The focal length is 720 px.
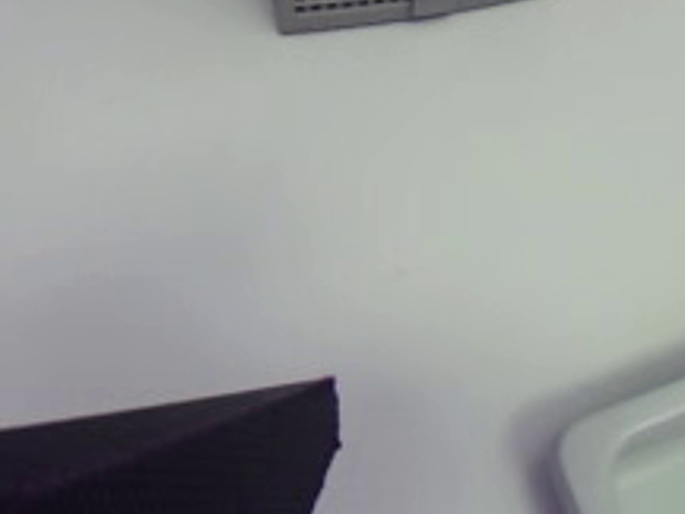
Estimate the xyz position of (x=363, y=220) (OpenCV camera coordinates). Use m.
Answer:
(0.008, -0.014, 0.278)

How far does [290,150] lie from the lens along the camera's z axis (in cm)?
29.5

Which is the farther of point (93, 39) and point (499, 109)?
point (93, 39)

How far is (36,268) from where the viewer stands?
0.277m

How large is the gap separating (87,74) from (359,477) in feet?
0.724

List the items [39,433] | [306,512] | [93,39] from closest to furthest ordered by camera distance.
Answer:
[39,433] < [306,512] < [93,39]

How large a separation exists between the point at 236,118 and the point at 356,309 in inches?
4.03

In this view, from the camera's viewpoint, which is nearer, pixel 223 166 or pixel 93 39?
pixel 223 166

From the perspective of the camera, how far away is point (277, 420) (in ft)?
0.302

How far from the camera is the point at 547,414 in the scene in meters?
0.239

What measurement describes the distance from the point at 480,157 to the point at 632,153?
66 millimetres

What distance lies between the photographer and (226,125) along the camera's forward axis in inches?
11.93

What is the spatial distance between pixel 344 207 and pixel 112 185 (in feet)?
0.327

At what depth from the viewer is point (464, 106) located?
0.990 ft

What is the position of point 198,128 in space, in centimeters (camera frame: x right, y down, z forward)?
(-6.4, -5.3, 30.4)

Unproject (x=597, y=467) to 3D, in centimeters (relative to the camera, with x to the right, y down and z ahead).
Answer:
(7.2, 6.4, 19.7)

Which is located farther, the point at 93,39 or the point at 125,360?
the point at 93,39

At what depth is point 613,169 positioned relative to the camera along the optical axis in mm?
283

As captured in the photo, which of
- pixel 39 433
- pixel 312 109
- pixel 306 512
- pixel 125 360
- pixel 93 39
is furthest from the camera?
pixel 93 39

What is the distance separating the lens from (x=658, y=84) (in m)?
0.305

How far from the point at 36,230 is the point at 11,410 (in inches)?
2.98

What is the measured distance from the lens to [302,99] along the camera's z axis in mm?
307
